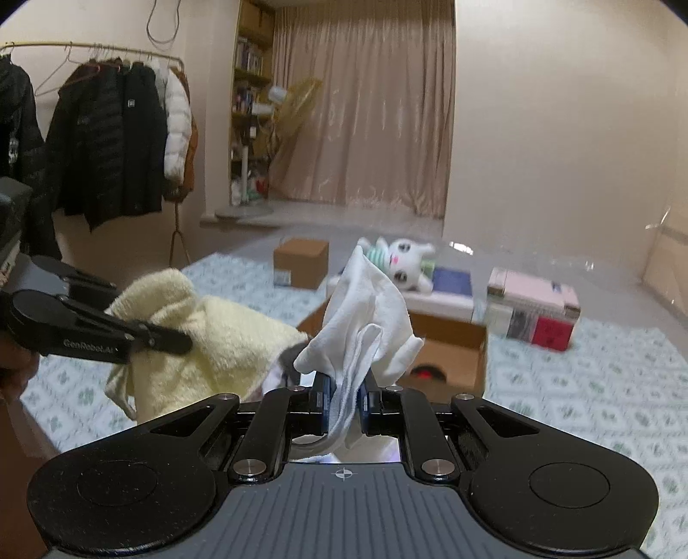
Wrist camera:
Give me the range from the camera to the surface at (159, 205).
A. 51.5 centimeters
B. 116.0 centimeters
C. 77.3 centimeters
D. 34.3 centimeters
B
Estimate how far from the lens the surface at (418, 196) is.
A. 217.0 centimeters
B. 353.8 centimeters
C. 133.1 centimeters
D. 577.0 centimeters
A
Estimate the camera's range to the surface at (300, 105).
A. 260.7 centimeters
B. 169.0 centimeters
B
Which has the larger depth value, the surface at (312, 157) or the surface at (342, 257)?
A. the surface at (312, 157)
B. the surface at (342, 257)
A
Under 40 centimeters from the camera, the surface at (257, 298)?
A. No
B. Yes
A
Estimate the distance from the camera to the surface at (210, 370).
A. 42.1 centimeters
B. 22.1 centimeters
B
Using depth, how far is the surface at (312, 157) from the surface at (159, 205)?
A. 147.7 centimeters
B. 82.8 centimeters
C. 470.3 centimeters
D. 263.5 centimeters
A
